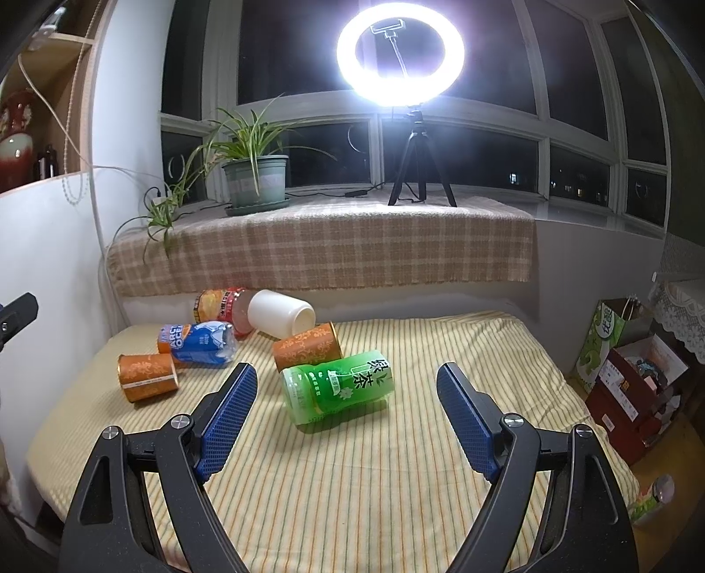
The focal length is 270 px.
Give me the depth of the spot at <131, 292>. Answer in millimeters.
Approximately 486mm.

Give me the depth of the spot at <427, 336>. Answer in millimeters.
Approximately 417mm.

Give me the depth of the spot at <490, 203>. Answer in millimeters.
Approximately 500mm.

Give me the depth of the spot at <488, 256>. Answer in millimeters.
Approximately 439mm.

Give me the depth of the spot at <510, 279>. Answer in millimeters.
Approximately 446mm.

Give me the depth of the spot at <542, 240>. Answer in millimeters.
Approximately 424mm.

